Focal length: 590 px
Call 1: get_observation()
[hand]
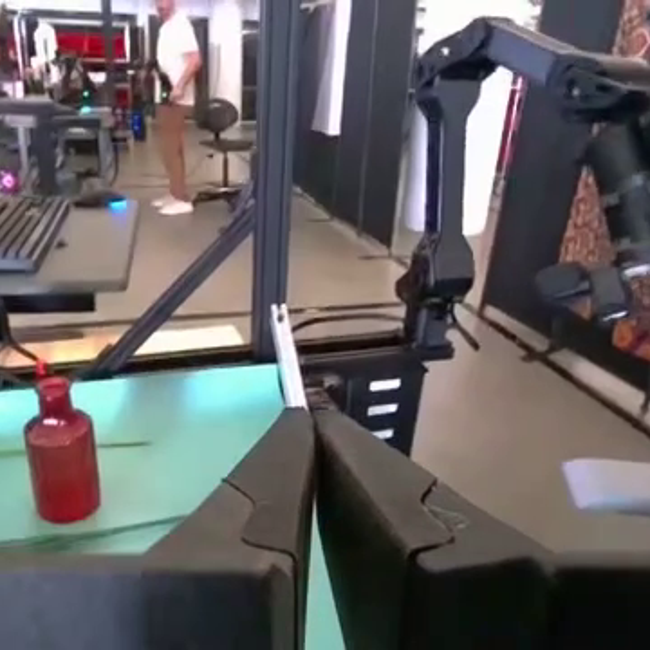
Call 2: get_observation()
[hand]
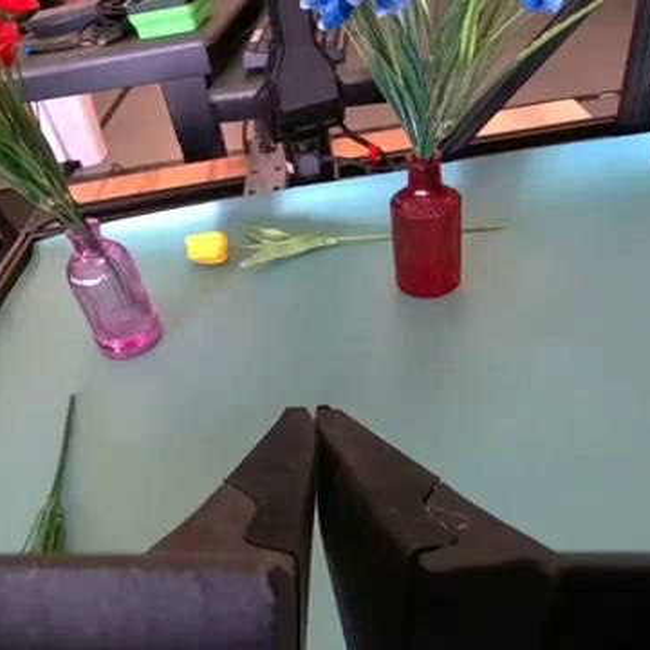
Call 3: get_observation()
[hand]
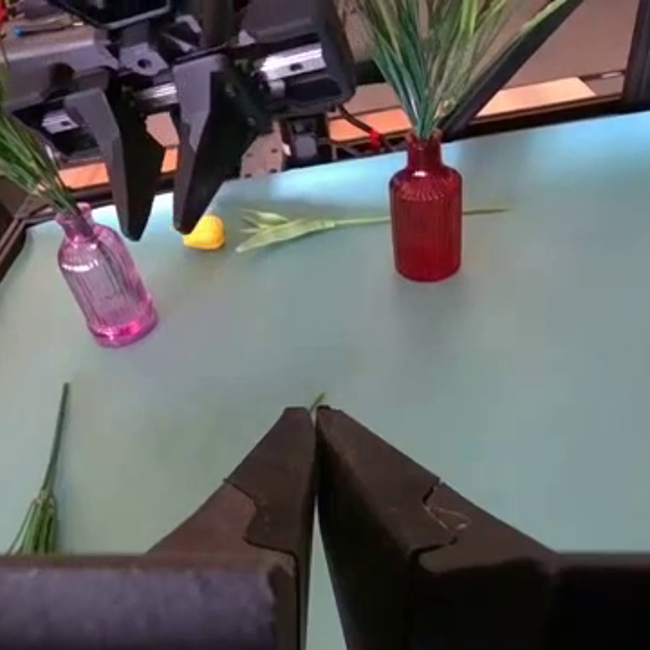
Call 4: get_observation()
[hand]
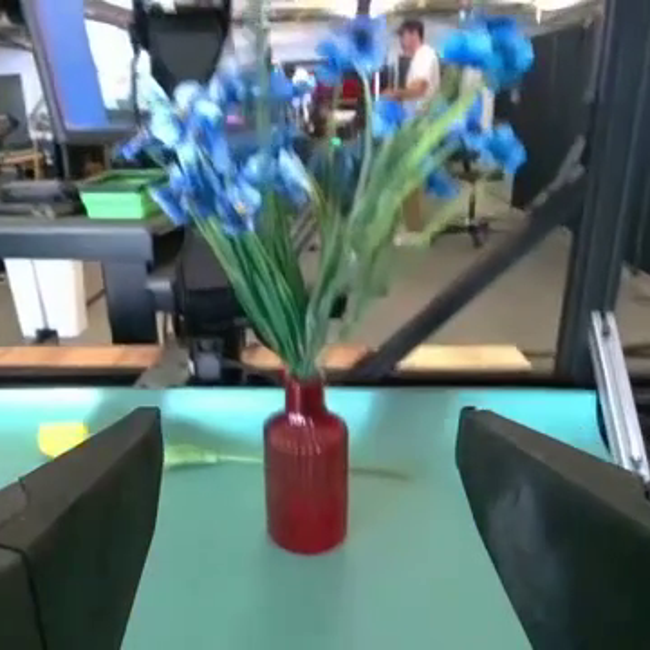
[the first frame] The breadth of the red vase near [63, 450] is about 5.5 centimetres.
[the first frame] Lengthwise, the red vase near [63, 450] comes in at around 13.1 centimetres.
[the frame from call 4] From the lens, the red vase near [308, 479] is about 38.4 centimetres away.
